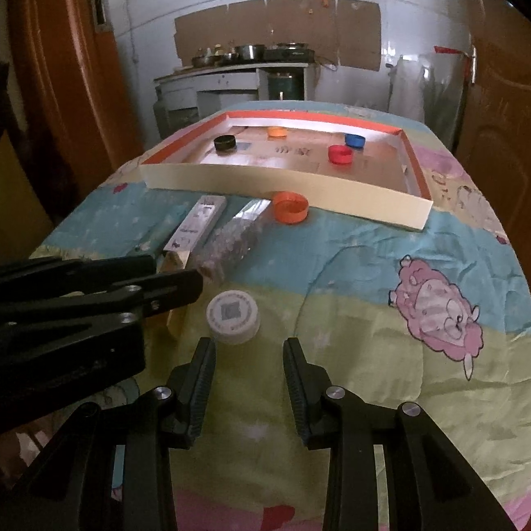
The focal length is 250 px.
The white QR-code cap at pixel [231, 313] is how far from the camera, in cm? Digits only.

13.7

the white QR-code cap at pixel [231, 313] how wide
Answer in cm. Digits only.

2.8

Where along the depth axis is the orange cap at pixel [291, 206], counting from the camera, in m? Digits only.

0.203

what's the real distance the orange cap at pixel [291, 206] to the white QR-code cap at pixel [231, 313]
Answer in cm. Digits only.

11.2

